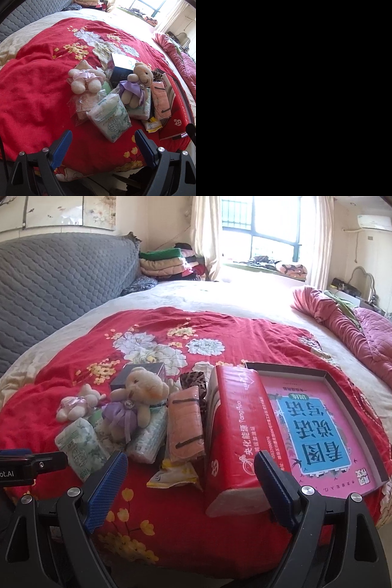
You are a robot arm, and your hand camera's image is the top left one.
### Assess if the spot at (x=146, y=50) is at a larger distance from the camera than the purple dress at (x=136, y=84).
Yes

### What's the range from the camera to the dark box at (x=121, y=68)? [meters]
0.192 meters

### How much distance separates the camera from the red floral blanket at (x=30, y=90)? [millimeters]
159 millimeters

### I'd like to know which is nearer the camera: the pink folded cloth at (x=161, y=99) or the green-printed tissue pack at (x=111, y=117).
The green-printed tissue pack

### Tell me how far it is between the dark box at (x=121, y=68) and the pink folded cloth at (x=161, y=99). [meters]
0.119 meters

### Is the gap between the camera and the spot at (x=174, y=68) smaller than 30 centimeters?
No

